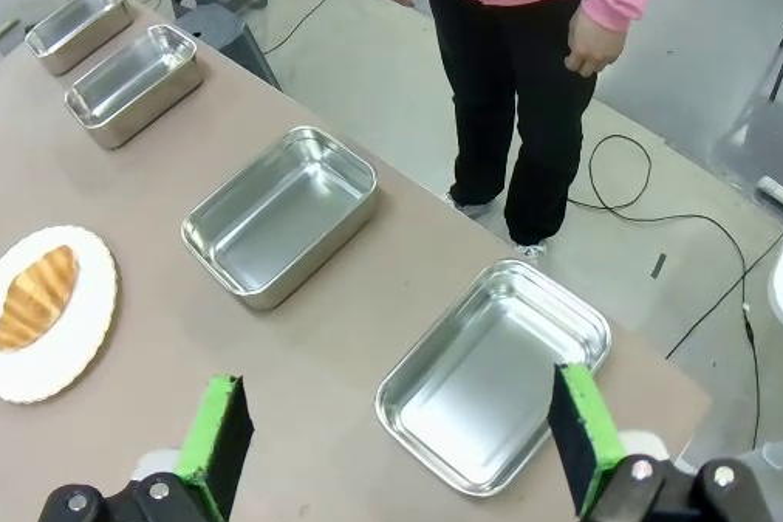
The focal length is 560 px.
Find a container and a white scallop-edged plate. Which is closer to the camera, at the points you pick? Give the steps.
Container: at (282, 217), depth ≈ 59.7 cm
White scallop-edged plate: at (31, 374), depth ≈ 51.8 cm
Compare the depths: 51.8 < 59.7
Answer: white scallop-edged plate
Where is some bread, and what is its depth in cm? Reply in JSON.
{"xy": [37, 296], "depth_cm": 53.5}
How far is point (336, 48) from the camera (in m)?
2.13
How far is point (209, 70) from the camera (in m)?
0.75
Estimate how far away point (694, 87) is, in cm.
179.5
